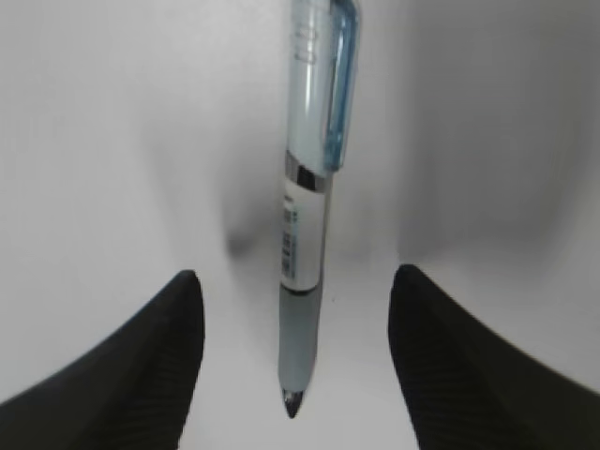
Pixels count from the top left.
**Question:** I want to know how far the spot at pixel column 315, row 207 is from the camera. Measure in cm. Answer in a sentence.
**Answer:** From where the picture was taken, the spot at pixel column 315, row 207 is about 12.4 cm away.

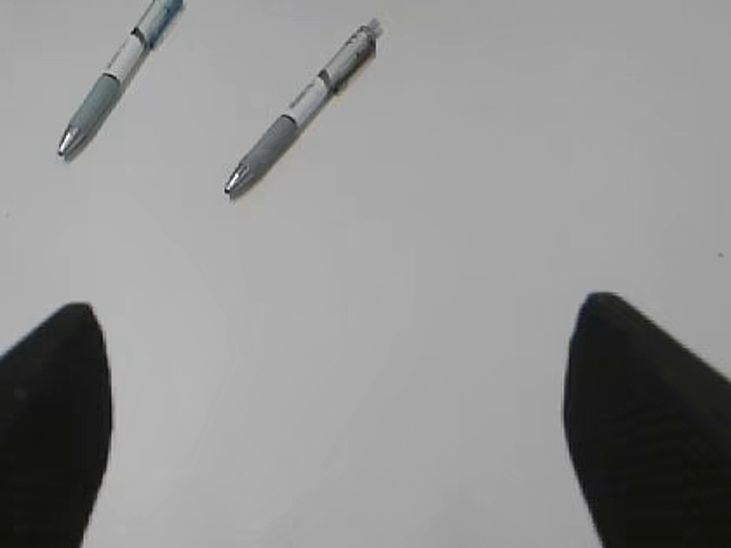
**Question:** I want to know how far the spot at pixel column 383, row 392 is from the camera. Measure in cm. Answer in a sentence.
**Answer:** From where the picture was taken, the spot at pixel column 383, row 392 is about 37.0 cm away.

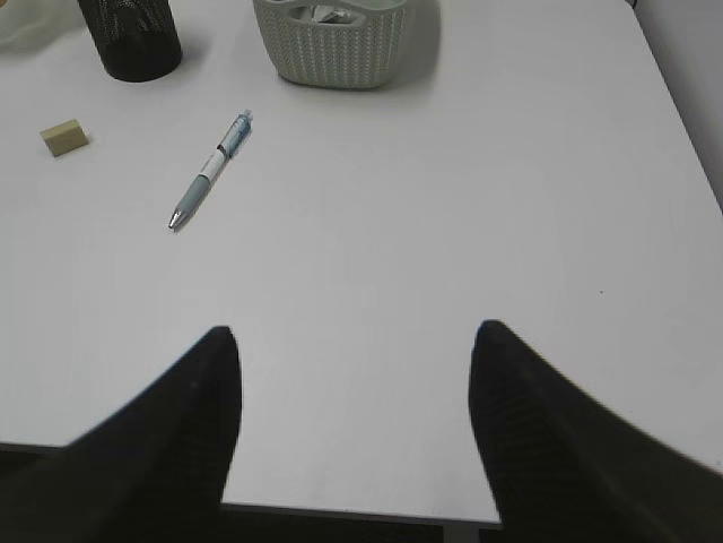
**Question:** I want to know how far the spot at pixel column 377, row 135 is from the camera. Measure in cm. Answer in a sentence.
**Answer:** From where the picture was taken, the spot at pixel column 377, row 135 is about 50.0 cm away.

